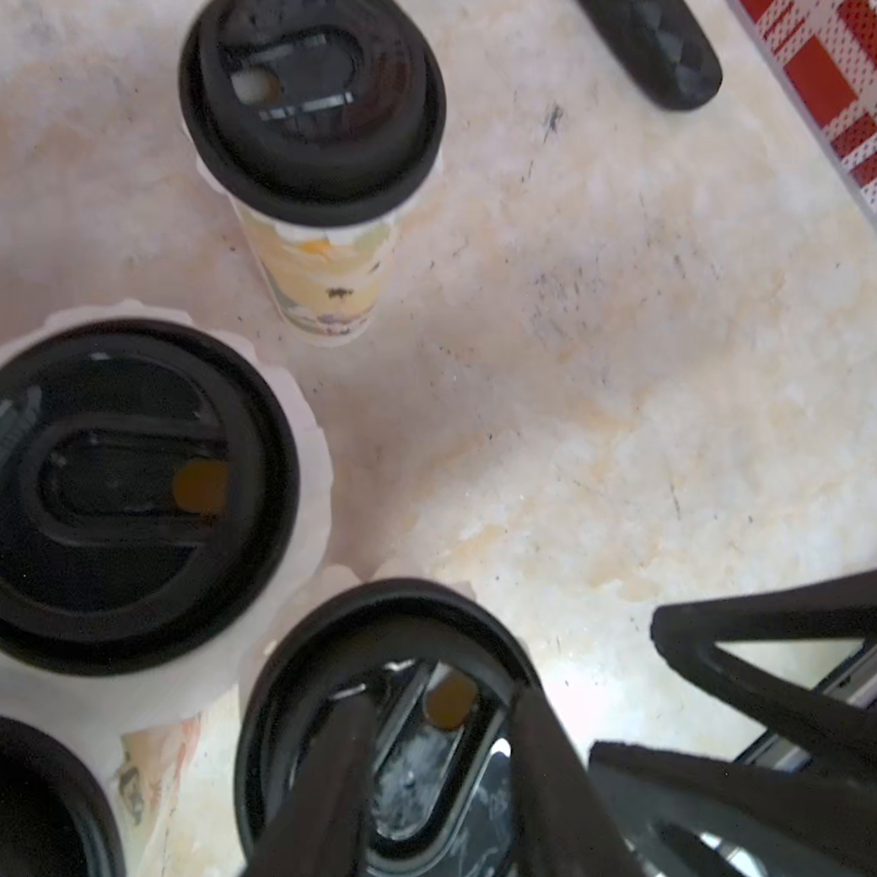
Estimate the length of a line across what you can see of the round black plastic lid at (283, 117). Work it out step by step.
Physical size ≈ 8.2 cm
Edge pixels: (211, 171), (412, 23)
Size in pixels = √((412 - 211)² + (171 - 23)²) = 250 px
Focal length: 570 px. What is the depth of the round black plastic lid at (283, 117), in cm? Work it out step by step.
Depth = focal length × physical size / size in pixels = 570 × 8.2 / 250 = 18.7 cm
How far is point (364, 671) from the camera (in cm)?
14.3
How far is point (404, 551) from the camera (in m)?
0.336
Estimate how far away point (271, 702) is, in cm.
14.9
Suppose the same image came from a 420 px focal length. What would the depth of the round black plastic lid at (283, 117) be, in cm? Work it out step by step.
Depth = focal length × physical size / size in pixels = 420 × 8.2 / 250 = 13.8 cm
